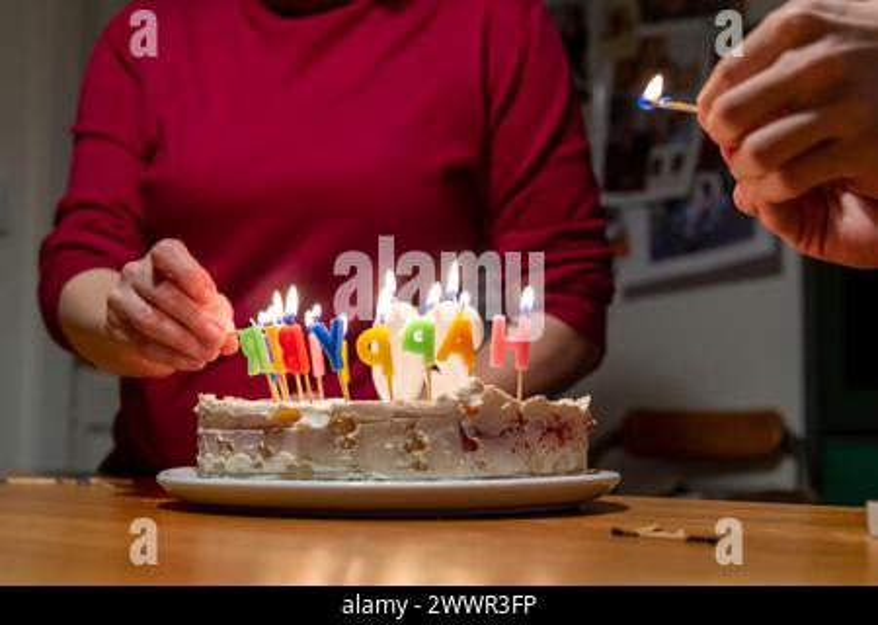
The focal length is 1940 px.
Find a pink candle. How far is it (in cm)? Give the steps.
Pixel: (315, 348)
Edge pixels: (311, 311), (319, 377)
Size in the image = sqrt((319 - 311)^2 + (377 - 311)^2) = 66 px
Actual size ≈ 4.7 cm
Distance = focal length * actual size / size in the image = 1940 * 4.7 / 66 = 138.2 cm
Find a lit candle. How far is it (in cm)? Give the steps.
Pixel: (443, 323)
Edge pixels: (449, 393), (457, 264)
Size in the image = sqrt((457 - 449)^2 + (393 - 264)^2) = 129 px
Actual size ≈ 9.1 cm
Distance = focal length * actual size / size in the image = 1940 * 9.1 / 129 = 136.9 cm
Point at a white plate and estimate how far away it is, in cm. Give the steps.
Pixel: (389, 495)
Edge pixels: (159, 483), (607, 491)
Size in the image = sqrt((607 - 159)^2 + (491 - 483)^2) = 448 px
Actual size ≈ 28.4 cm
Distance = focal length * actual size / size in the image = 1940 * 28.4 / 448 = 123.0 cm
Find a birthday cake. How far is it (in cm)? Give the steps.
Pixel: (395, 436)
Edge pixels: (199, 440), (590, 428)
Size in the image = sqrt((590 - 199)^2 + (440 - 428)^2) = 391 px
Actual size ≈ 25.7 cm
Distance = focal length * actual size / size in the image = 1940 * 25.7 / 391 = 127.5 cm
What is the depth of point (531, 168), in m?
1.722
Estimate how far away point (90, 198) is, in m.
1.746
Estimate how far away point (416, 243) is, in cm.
170.5
